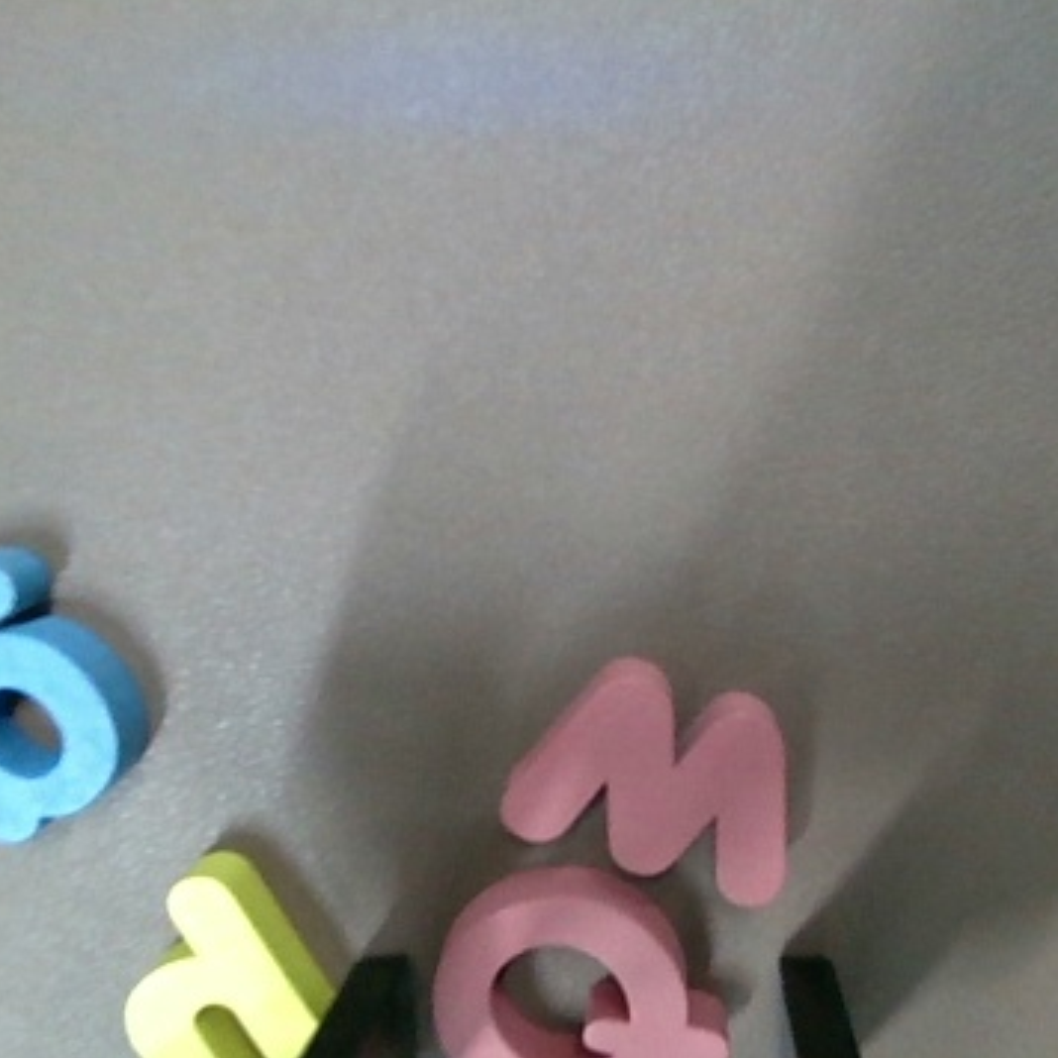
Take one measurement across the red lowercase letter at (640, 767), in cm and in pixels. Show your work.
Real span ≈ 3.0 cm
Endpoints: (544, 738), (785, 813)
Span in the image = √((785 - 544)² + (813 - 738)²) = 252 px
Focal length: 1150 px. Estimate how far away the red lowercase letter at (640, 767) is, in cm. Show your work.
Distance from the camera = focal length · real span / span in the image = 1150 · 3.0 / 252 = 13.7 cm
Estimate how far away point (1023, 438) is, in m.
0.13
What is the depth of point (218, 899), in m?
0.14
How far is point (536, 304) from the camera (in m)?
0.13
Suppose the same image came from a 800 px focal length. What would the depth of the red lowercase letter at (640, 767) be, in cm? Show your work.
Distance from the camera = focal length · real span / span in the image = 800 · 3.0 / 252 = 9.5 cm
